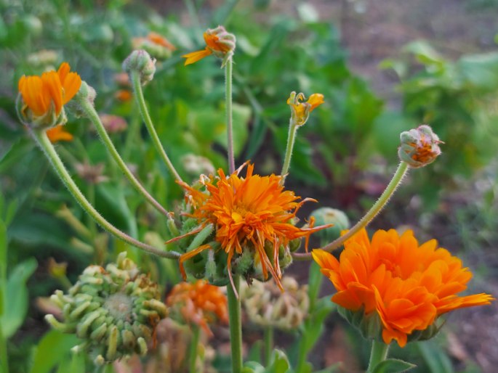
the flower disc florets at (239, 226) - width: 2 inches
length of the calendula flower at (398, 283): 2 inches
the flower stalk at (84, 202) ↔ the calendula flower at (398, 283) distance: 4 inches
